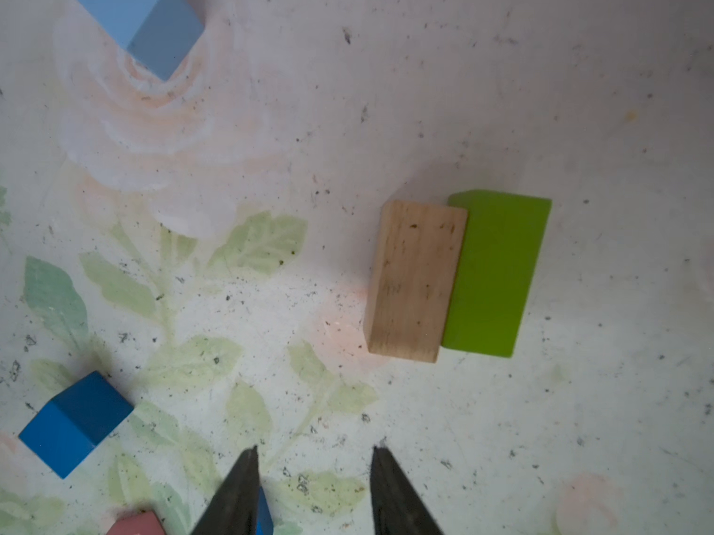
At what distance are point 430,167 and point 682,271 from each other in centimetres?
12.5

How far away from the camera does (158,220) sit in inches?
5.83

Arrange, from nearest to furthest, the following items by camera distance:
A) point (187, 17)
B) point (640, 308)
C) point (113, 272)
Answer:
point (187, 17) → point (113, 272) → point (640, 308)

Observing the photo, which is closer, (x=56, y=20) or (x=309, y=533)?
(x=56, y=20)

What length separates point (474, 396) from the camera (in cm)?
17.2

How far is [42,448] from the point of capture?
131 mm

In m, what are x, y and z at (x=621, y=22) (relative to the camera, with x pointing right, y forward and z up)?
(0.106, 0.152, 0.093)

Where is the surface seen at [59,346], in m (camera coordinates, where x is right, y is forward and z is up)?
(-0.166, 0.153, -0.041)

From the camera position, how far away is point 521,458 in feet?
0.586

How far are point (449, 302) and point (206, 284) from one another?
11.6 cm

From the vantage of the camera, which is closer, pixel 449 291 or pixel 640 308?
pixel 449 291

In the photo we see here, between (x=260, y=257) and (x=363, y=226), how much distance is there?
5.3 centimetres

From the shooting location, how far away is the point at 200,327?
0.157 metres

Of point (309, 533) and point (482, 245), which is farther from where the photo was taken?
point (309, 533)

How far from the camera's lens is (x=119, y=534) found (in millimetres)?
160

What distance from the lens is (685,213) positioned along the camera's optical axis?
6.50 inches

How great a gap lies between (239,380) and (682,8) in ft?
0.810

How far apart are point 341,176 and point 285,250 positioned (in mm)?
43

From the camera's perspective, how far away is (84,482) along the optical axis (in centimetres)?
16.5

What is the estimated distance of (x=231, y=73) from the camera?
0.142m

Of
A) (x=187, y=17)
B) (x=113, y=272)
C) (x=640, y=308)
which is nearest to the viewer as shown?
(x=187, y=17)

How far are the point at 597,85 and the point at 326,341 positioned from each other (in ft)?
0.524

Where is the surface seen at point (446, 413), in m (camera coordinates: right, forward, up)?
(0.046, 0.172, -0.073)
